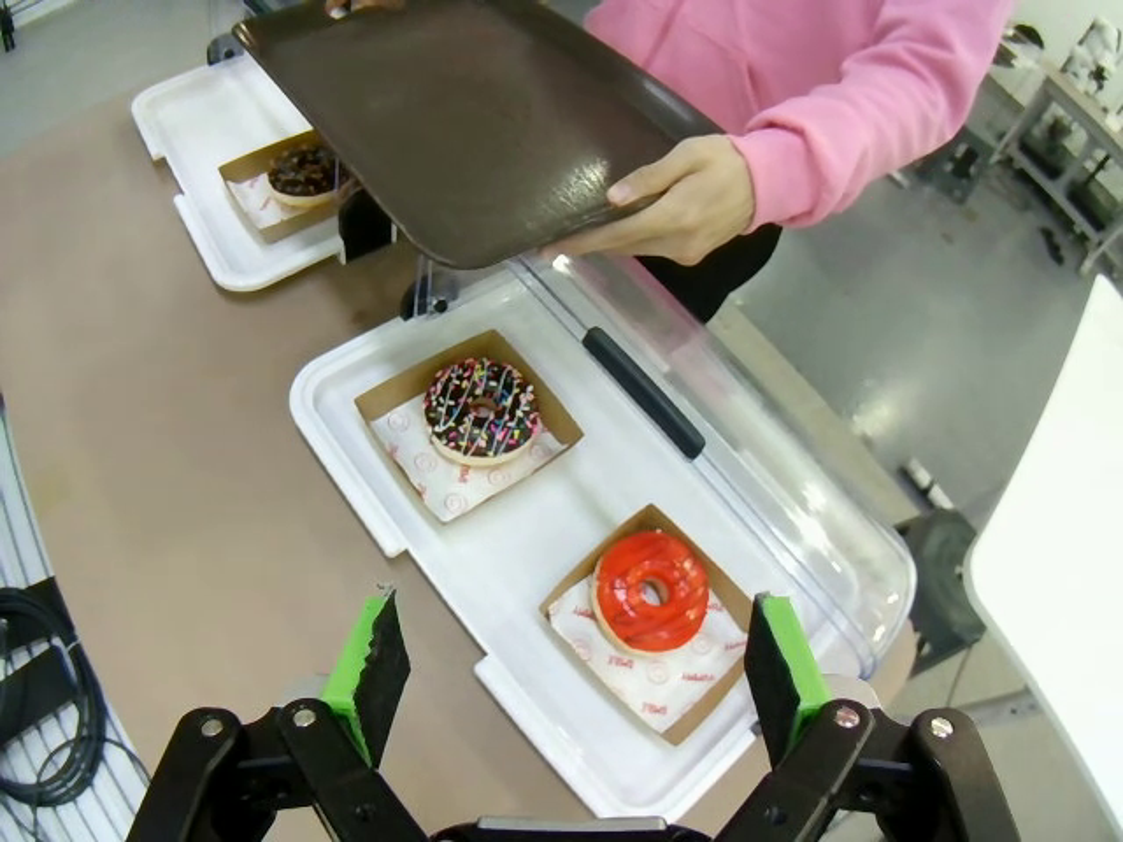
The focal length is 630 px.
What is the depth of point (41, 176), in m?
0.571
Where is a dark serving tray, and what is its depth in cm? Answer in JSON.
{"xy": [485, 118], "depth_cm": 40.9}
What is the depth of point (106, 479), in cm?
43.7
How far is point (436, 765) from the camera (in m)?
0.402
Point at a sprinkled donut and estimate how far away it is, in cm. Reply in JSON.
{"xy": [481, 404], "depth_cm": 50.4}
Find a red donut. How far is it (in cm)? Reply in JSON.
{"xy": [657, 621], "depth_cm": 45.4}
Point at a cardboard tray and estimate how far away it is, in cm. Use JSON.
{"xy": [650, 518], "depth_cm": 49.6}
